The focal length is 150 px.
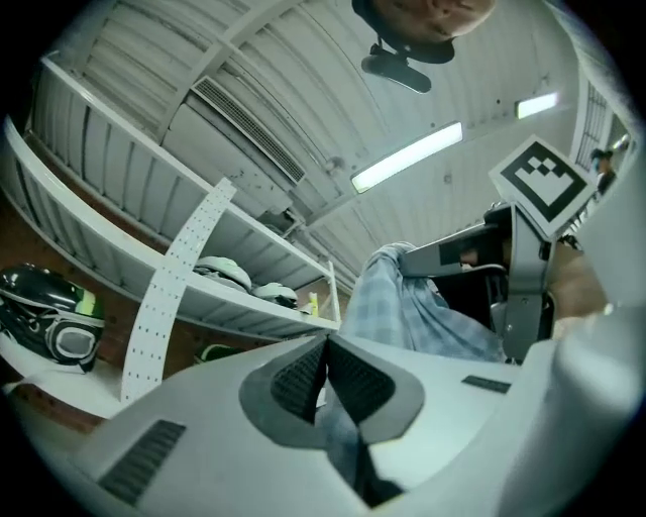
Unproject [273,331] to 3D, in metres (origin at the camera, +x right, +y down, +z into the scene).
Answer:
(-0.377, 0.537, 1.065)

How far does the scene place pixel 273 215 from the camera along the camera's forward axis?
5.352 feet

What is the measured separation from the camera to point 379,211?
6.576 ft

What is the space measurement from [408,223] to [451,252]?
253.1 centimetres

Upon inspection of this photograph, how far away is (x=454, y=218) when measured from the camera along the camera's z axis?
2134mm

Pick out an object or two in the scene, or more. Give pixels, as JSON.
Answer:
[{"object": "shirt", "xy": [404, 307]}]

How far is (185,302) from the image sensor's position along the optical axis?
568 millimetres

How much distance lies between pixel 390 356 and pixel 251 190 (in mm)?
1567

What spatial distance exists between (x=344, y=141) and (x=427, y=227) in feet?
6.49

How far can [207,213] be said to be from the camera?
52.6 cm

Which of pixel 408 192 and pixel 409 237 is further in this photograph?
pixel 409 237

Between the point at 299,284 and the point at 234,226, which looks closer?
the point at 234,226

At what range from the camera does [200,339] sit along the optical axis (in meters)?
0.77

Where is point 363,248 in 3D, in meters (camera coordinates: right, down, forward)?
(0.725, -0.217, 2.628)

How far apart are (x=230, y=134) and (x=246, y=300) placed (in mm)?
1332

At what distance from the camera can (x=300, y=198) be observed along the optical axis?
1769 mm

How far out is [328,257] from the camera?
6.799 feet

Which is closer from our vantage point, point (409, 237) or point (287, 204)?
point (287, 204)
